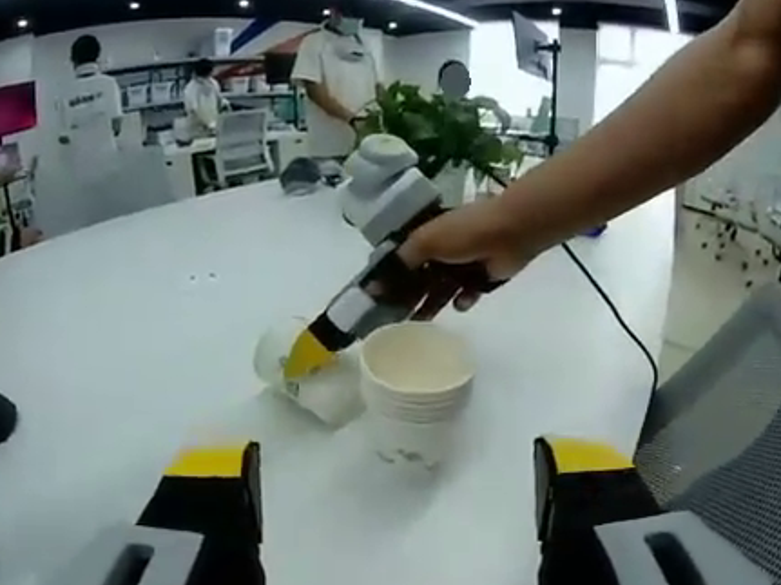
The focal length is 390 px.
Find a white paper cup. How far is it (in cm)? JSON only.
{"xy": [415, 364], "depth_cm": 24.6}
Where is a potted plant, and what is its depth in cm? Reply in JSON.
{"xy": [441, 127], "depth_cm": 80.5}
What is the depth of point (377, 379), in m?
0.213
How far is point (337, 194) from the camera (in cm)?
105.4
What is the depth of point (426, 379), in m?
0.242
